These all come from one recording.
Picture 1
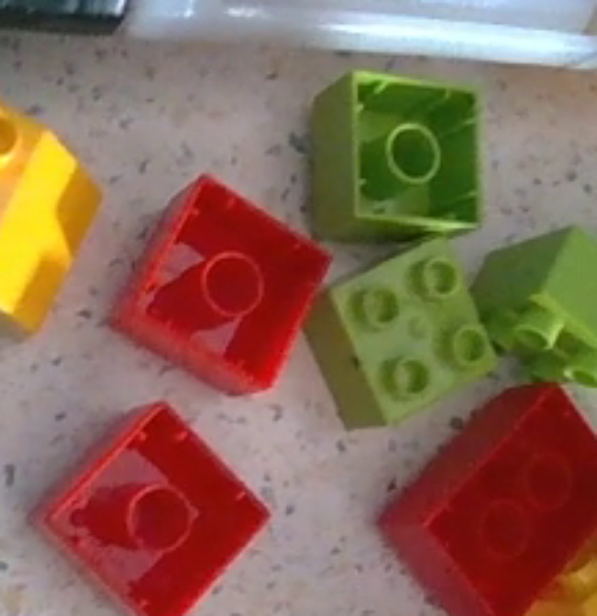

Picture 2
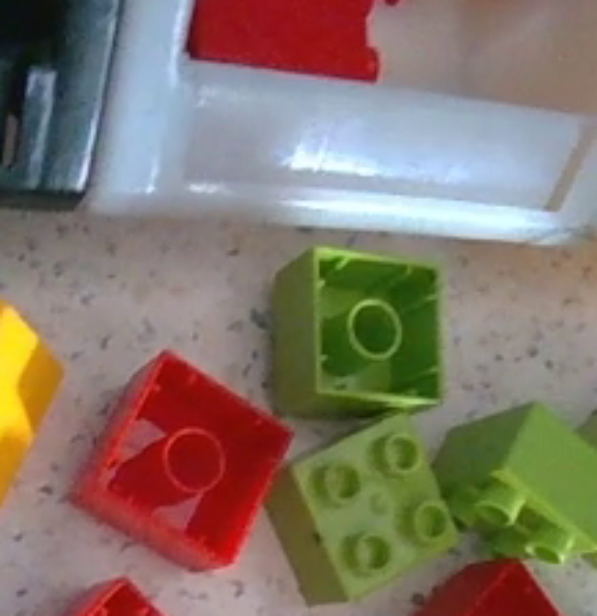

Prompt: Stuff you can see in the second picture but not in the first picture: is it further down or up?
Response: up

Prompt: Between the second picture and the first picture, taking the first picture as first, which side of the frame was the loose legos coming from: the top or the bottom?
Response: the top

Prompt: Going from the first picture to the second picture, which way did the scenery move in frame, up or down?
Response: down

